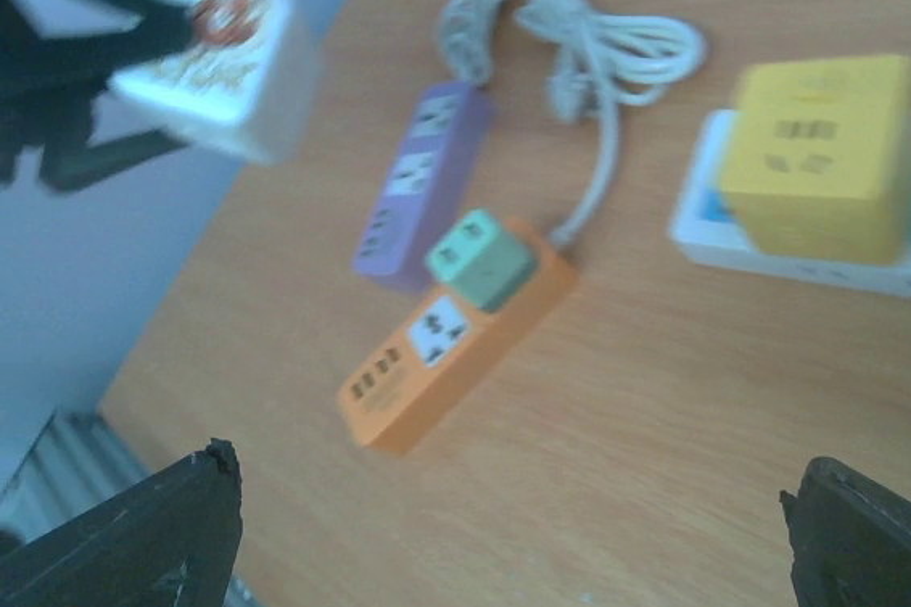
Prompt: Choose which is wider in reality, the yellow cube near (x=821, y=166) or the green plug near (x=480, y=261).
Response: the yellow cube

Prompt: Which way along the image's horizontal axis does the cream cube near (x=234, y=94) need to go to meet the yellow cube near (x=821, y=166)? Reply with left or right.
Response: right

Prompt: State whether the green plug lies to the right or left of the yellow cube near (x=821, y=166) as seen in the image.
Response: left

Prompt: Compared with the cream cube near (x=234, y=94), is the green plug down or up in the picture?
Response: down

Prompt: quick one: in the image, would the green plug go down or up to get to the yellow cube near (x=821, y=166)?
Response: up

